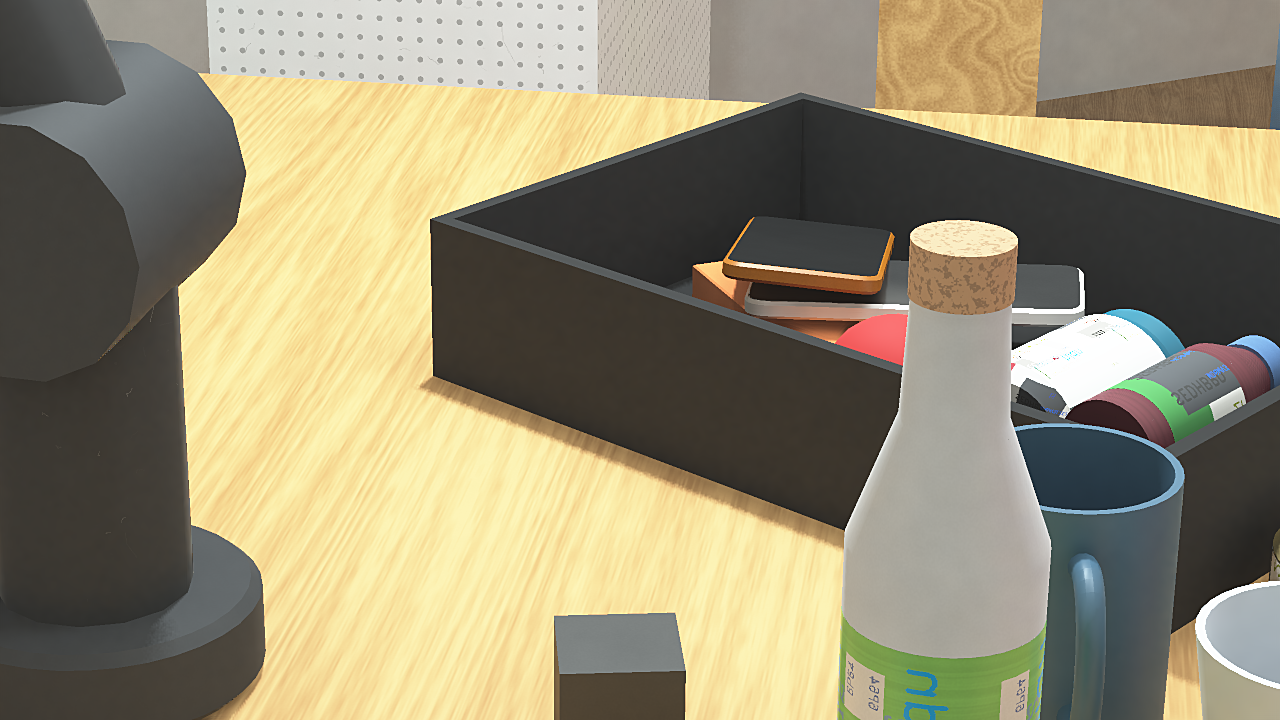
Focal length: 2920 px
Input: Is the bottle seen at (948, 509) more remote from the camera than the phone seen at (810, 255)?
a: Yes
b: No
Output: b: No
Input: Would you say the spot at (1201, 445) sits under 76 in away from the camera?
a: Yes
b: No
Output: a: Yes
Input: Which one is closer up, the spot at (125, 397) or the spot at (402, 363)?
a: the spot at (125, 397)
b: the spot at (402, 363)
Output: a: the spot at (125, 397)
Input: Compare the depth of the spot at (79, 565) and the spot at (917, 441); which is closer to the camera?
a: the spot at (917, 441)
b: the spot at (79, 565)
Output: a: the spot at (917, 441)
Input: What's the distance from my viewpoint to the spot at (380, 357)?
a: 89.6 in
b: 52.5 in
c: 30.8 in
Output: b: 52.5 in
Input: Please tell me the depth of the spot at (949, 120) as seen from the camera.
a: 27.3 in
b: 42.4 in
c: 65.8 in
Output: c: 65.8 in
